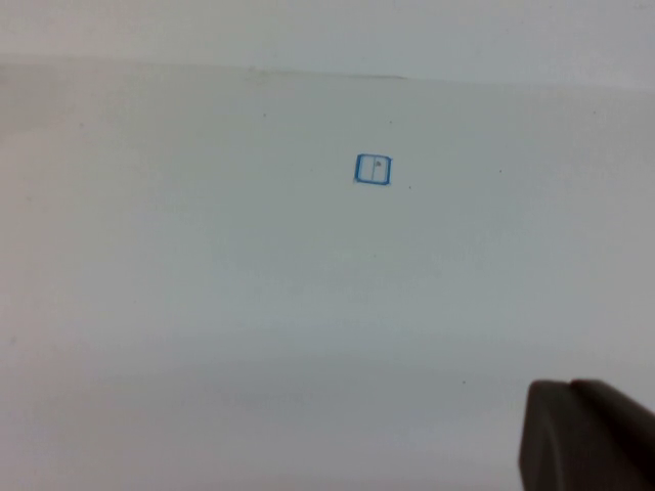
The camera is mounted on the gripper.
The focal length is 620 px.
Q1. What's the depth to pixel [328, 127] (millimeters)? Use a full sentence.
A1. The z-distance from the camera to pixel [328, 127] is 506 millimeters.

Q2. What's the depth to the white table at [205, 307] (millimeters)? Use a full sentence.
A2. The z-distance from the camera to the white table at [205, 307] is 340 millimeters.

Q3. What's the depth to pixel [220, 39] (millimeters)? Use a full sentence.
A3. The z-distance from the camera to pixel [220, 39] is 554 millimeters.

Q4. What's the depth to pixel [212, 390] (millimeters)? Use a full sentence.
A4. The z-distance from the camera to pixel [212, 390] is 299 millimeters.

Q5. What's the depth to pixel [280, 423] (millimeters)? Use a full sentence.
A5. The z-distance from the camera to pixel [280, 423] is 289 millimeters.

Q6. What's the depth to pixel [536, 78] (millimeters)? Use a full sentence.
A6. The z-distance from the camera to pixel [536, 78] is 594 millimeters.

